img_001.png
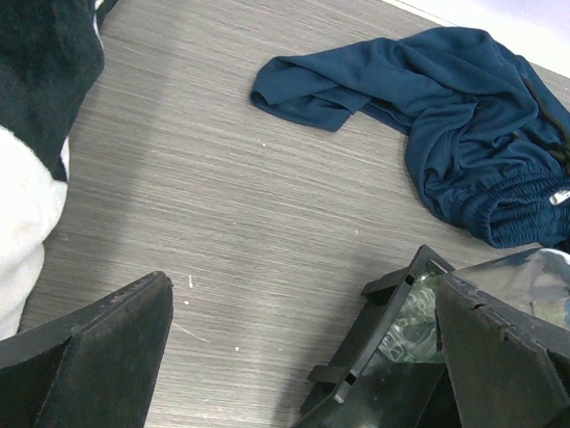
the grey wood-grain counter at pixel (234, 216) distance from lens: 40.1 cm
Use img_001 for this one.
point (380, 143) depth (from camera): 46.7 cm
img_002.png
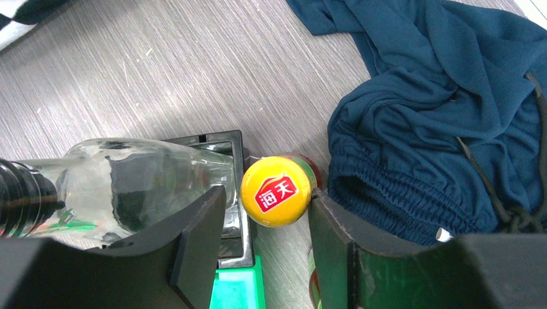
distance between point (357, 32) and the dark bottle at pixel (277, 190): 26.1 cm
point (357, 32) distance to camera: 31.0 cm
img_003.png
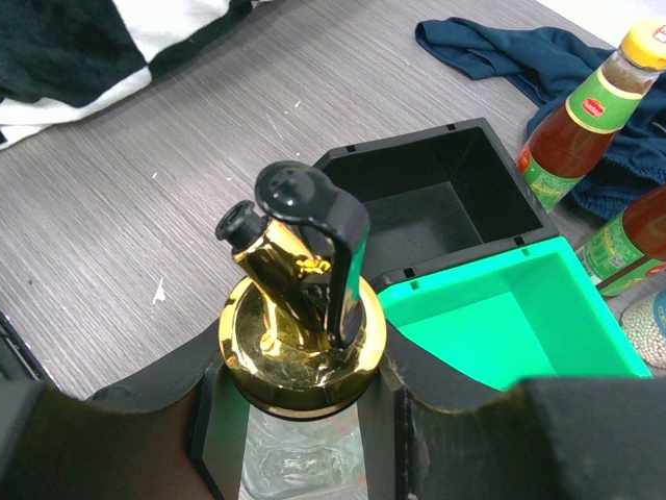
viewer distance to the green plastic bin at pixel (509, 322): 38.3 cm
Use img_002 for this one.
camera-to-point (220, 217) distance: 13.3 cm
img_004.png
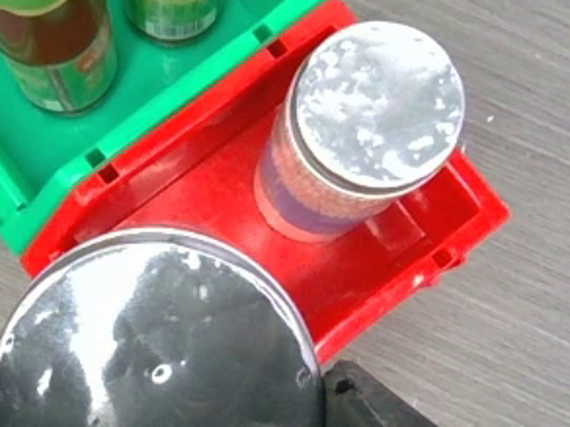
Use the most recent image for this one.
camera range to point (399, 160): 28.7 cm
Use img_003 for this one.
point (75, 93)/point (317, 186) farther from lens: Point (75, 93)
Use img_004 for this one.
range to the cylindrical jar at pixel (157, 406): 13.1 cm
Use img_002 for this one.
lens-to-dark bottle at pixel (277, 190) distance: 12.3 cm
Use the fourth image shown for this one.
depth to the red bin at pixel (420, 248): 39.5 cm
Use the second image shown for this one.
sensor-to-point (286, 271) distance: 31.0 cm
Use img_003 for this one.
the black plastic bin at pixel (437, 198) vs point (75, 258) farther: The black plastic bin at pixel (437, 198)
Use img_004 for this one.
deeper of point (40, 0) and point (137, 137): Point (137, 137)
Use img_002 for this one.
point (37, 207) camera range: 8.7 cm
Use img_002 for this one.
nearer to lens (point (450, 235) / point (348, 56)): Point (450, 235)
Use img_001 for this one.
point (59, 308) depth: 34.2 cm
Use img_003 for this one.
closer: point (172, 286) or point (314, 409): Point (314, 409)
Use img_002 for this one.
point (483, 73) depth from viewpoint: 23.3 cm
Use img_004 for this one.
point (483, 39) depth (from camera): 46.1 cm
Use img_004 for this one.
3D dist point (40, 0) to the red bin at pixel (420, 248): 19.9 cm
